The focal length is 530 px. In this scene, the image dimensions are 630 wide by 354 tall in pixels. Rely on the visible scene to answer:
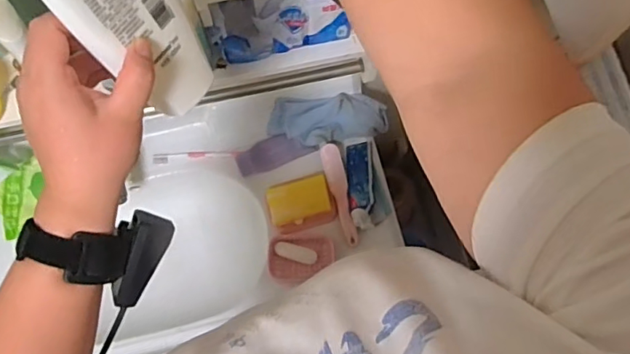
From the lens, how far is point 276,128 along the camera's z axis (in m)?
1.053

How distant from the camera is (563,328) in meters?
0.212

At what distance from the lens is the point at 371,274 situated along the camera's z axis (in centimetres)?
31.0

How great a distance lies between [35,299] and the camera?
33.2 cm

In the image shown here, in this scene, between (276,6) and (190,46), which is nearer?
(190,46)

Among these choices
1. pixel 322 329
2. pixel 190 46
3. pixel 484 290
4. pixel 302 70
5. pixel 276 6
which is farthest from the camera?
pixel 302 70

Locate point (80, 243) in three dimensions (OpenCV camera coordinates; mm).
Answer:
(-153, 44, 339)

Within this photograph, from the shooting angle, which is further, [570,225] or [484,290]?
[484,290]

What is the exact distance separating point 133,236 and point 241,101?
0.693m

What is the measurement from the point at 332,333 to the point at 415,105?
132 millimetres

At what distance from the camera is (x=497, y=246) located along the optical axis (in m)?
0.248

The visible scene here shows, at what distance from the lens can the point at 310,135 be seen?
3.401 ft

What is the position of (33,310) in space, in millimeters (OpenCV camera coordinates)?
(-181, 86, 331)

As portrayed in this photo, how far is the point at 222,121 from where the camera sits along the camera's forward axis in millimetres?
1068

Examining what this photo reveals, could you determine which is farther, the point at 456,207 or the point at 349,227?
the point at 349,227

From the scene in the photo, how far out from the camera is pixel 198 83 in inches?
16.04

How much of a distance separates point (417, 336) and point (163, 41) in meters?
0.252

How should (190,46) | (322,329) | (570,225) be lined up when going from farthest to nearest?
(190,46) > (322,329) > (570,225)

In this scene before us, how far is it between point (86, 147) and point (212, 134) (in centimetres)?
75.1

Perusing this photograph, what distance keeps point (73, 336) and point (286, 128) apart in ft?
2.362

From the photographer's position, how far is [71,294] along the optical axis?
0.346 metres

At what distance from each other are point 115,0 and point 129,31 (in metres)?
0.022

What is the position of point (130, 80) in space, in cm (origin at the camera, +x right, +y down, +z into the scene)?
(-11.7, -6.1, 33.6)
